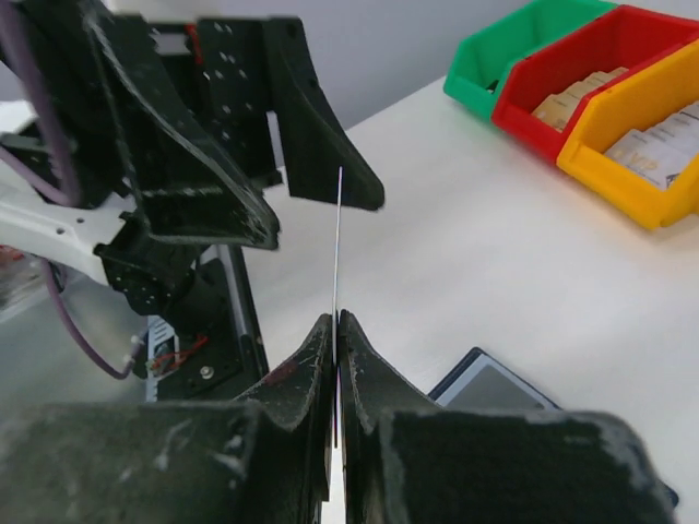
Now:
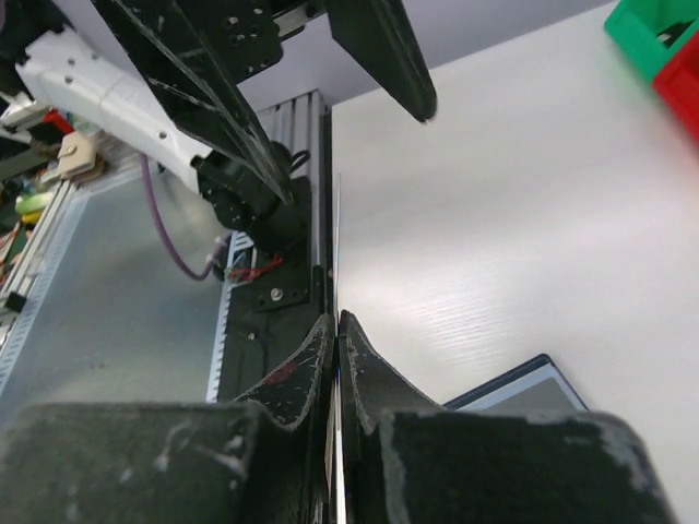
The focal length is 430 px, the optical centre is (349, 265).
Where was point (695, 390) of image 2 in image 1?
[604, 338]
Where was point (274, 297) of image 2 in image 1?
[205, 375]
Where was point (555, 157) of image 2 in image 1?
[437, 190]
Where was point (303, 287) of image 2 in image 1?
[234, 358]
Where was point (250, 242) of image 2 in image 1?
[170, 332]
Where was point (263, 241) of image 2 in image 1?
[183, 324]
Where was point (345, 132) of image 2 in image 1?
hidden
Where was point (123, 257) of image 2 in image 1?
[24, 387]
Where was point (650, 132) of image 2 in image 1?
[503, 156]
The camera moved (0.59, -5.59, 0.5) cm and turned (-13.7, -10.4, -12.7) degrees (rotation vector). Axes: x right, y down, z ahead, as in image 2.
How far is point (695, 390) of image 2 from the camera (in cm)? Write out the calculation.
Match in image 1: (604, 338)
Lens distortion: small
With the camera's turn undone = (604, 338) rotated by (13.7, 10.4, 12.7) degrees = (699, 307)
Shift in y = 307 - 390 = -83 px
Pixels from centre = 307 - 265 = 42 px
Depth = (focal length * move down - pixels from centre * move ahead) / shift = (430 * (-5.59) - 42 * 0.5) / (-83) = (-2403.7 - 21) / (-83) = -2424.7 / (-83) = 29.2 cm
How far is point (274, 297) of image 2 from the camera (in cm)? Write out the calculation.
Match in image 1: (205, 375)
Lens distortion: small
With the camera's turn undone = (205, 375) rotated by (13.7, 10.4, 12.7) degrees = (282, 245)
Shift in y = 245 - 297 = -52 px
Pixels from centre = 245 - 265 = -20 px
Depth = (focal length * move down - pixels from centre * move ahead) / shift = (430 * (-5.59) - (-20) * 0.5) / (-52) = (-2403.7 - (-10)) / (-52) = -2393.7 / (-52) = 46.0 cm
